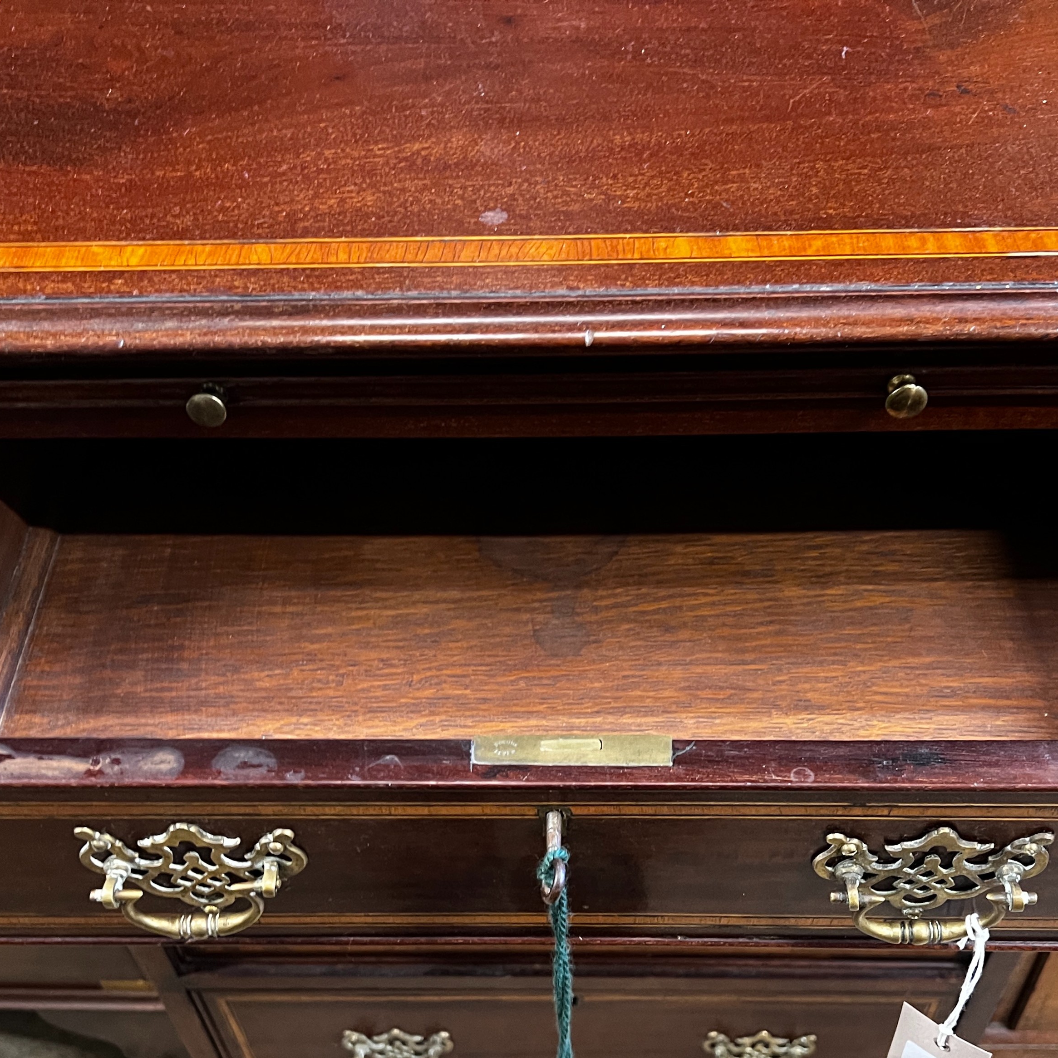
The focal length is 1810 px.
Prompt: Which of the brass drawer pull @ x=931, y=882 and the open drawer is at the greater distance from the camera?
Response: the open drawer

Prompt: Looking at this photo, what's the depth of the white string on tag, in centimetres? Round it.
Response: 76 centimetres

Prompt: What's the end-to-end length of the brass drawer pull @ x=931, y=882, in centimetres? Round it.
Response: 9 centimetres

Prompt: If you measured straight from the open drawer @ x=572, y=700 to the brass drawer pull @ x=931, y=882 with a ruler, what would you get, in centimetres? Round it.
Response: 20 centimetres

